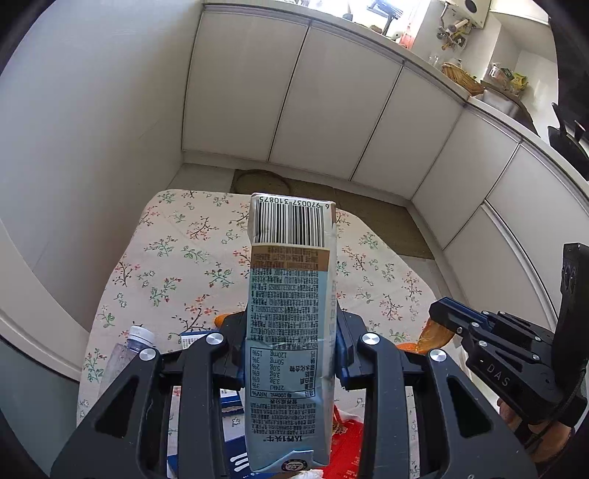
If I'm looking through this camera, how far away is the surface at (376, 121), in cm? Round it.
Depth: 83cm.

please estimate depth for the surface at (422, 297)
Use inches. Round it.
16in.

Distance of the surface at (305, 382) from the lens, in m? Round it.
0.07m or so.

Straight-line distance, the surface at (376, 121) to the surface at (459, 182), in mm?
Estimated: 468mm.

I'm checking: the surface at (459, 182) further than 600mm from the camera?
yes

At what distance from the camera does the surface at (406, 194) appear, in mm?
I'd say 1125mm.

